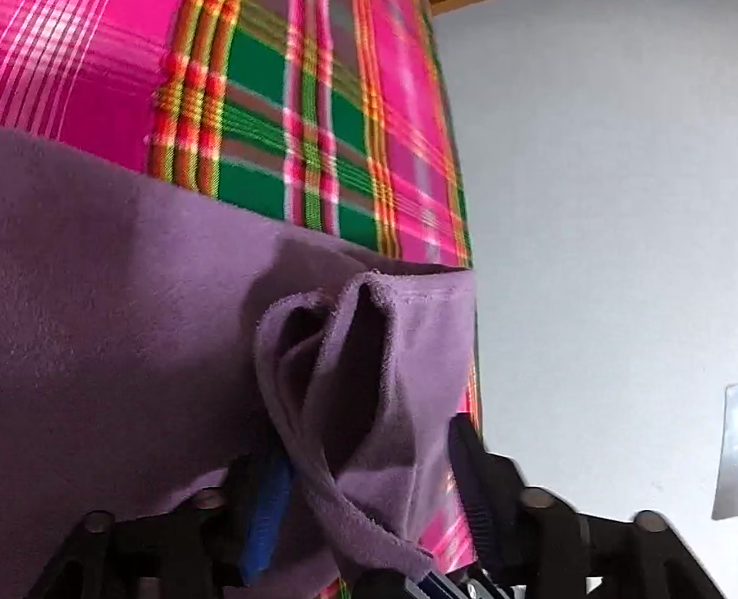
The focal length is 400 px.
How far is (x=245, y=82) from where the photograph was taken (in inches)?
5.82

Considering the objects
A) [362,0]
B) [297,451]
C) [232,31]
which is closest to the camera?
[297,451]

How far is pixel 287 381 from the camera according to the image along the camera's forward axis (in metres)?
0.116

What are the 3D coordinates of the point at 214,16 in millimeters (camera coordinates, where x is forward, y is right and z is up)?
(131, -68, 125)

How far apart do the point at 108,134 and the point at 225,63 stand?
68 millimetres

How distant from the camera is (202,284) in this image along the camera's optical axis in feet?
0.367

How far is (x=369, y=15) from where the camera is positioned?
26.8 centimetres

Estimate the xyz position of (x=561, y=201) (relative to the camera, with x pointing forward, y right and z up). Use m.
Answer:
(0.873, 0.471, 0.246)

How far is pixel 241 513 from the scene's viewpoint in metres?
0.072

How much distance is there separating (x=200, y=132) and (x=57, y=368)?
9.6cm

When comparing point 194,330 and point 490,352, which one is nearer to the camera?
point 194,330

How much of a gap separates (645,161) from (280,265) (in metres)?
0.998

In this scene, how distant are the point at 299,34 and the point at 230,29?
56mm

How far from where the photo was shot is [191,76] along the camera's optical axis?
0.401ft

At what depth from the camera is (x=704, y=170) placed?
0.677 meters

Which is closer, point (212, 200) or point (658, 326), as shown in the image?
point (212, 200)

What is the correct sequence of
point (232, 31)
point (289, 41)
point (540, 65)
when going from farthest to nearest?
1. point (540, 65)
2. point (289, 41)
3. point (232, 31)

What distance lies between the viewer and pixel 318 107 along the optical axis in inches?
7.60

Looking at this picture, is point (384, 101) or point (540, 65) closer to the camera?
point (384, 101)

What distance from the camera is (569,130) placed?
84.8 cm

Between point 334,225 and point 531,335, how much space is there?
0.855m

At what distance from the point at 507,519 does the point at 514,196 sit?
0.973m

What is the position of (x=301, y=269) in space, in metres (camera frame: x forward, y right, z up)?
(0.152, -0.026, 0.012)
